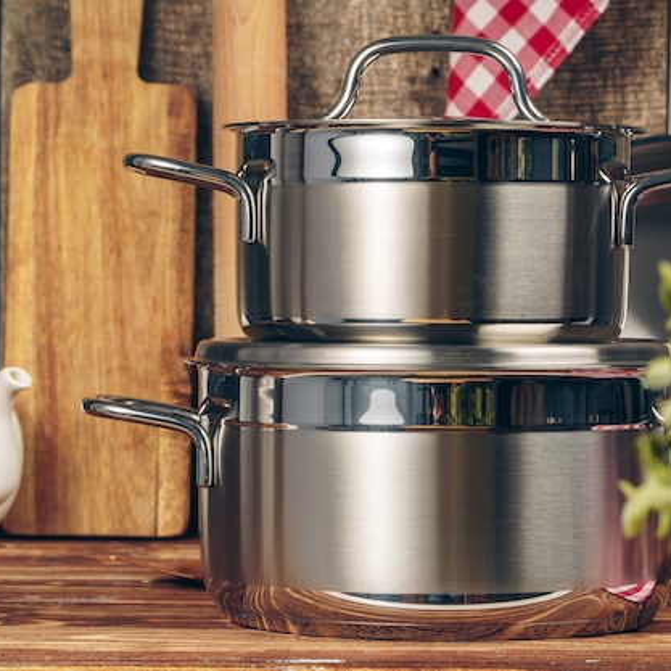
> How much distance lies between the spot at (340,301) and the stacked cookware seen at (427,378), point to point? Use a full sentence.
In the real scene, the spot at (340,301) and the stacked cookware seen at (427,378) are separated by 63 millimeters, point to point.
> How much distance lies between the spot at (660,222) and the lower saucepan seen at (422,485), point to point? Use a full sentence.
In the real scene, the spot at (660,222) and the lower saucepan seen at (422,485) are separated by 430 millimeters, point to point.
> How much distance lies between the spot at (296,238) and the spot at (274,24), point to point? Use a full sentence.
In the real scene, the spot at (296,238) and the spot at (274,24) are separated by 349 millimeters, point to point.
